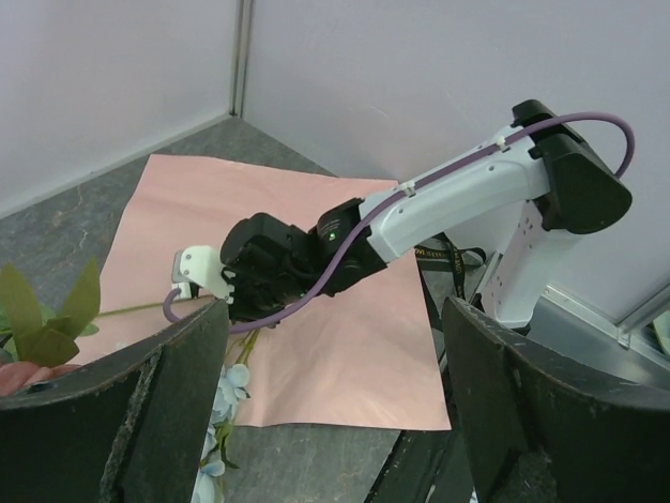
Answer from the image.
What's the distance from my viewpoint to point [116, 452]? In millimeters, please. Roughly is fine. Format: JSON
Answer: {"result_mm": 74}
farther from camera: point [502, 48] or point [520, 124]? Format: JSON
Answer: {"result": "point [502, 48]"}
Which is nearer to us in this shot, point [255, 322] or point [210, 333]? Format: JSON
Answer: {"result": "point [210, 333]"}
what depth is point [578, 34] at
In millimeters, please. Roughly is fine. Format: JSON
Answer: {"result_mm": 636}
